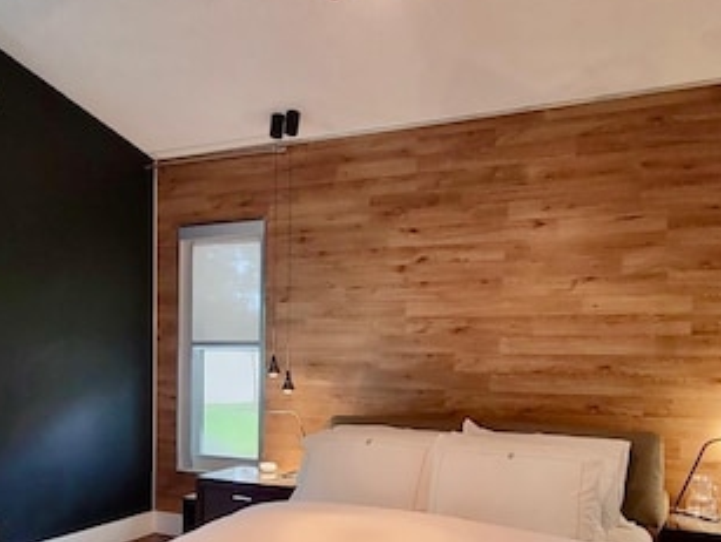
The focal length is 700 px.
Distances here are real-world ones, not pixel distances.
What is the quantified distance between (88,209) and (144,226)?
52 cm

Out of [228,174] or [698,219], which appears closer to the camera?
[698,219]

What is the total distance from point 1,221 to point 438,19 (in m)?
2.53

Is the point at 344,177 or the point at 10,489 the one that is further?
the point at 344,177

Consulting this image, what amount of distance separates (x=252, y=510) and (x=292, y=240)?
205 cm

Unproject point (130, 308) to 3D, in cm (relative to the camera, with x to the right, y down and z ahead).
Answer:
(-159, 27, 470)

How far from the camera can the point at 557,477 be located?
9.51 ft

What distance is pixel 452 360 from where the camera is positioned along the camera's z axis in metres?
4.06

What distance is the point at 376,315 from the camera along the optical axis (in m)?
4.28

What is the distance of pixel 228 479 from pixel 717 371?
265cm

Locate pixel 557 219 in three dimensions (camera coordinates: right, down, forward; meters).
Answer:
(1.04, -0.25, 3.92)

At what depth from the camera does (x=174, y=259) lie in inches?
192

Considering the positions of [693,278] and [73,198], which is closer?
[693,278]

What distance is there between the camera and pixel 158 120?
178 inches

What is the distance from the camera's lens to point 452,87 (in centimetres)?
390

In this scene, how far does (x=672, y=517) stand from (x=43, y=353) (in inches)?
138

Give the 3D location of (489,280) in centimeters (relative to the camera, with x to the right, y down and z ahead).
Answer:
(71, 8, 403)

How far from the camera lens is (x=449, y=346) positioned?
408 centimetres

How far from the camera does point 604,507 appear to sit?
291 cm

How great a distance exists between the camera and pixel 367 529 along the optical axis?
251 centimetres

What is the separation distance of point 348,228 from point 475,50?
50.6 inches
